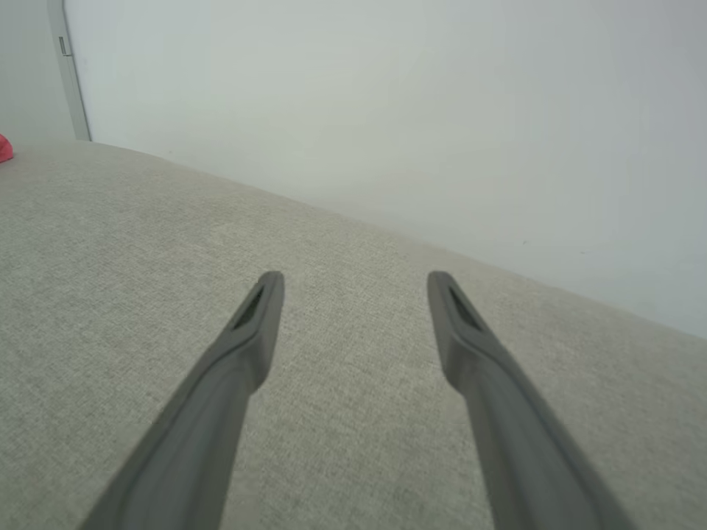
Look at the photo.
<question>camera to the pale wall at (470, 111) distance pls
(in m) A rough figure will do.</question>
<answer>about 0.45 m</answer>
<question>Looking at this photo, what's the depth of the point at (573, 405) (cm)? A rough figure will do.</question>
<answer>about 19 cm</answer>
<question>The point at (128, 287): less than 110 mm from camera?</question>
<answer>no</answer>
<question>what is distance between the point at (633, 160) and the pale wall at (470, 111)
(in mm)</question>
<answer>about 191 mm</answer>
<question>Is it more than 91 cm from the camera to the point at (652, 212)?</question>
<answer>no</answer>
